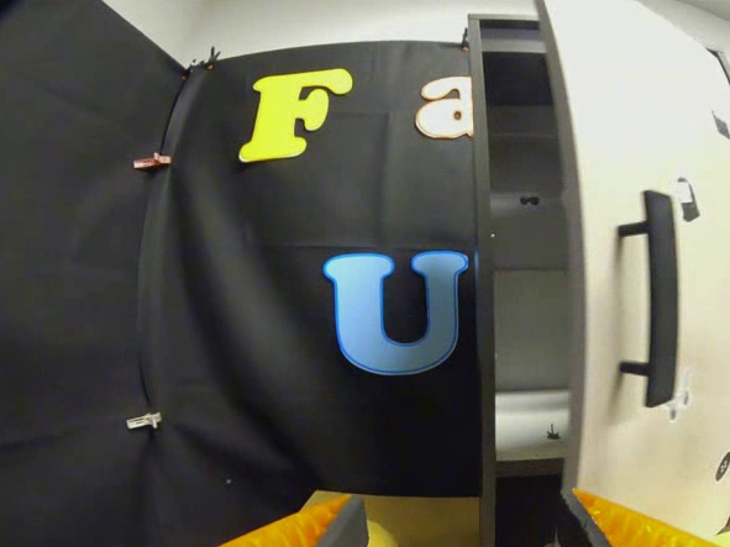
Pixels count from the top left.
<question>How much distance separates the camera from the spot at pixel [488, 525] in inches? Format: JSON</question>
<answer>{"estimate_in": 14.4}</answer>
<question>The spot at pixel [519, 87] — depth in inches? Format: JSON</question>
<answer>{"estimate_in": 22.4}</answer>
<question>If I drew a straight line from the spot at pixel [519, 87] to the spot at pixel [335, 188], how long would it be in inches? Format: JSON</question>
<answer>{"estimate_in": 19.2}</answer>
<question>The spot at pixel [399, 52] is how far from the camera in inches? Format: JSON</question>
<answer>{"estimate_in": 38.5}</answer>
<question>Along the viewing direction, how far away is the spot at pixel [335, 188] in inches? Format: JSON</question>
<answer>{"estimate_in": 36.0}</answer>
